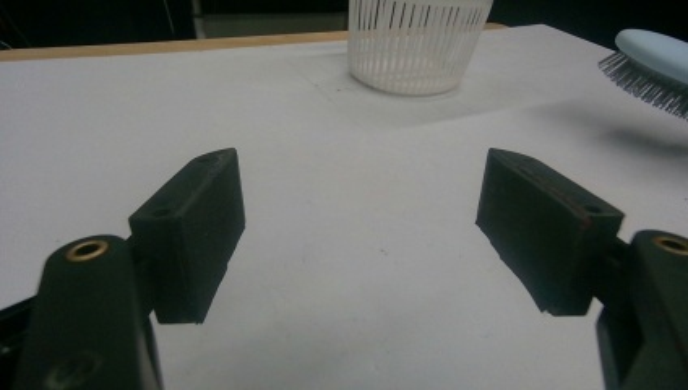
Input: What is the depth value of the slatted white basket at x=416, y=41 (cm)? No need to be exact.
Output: approx. 31 cm
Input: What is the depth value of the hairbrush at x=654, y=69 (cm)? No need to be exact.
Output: approx. 27 cm
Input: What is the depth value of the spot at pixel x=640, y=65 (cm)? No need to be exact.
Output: approx. 28 cm
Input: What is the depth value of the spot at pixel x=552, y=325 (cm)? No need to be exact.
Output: approx. 16 cm
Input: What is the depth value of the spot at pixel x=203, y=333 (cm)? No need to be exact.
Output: approx. 14 cm
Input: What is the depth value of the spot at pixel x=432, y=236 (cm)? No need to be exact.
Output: approx. 20 cm
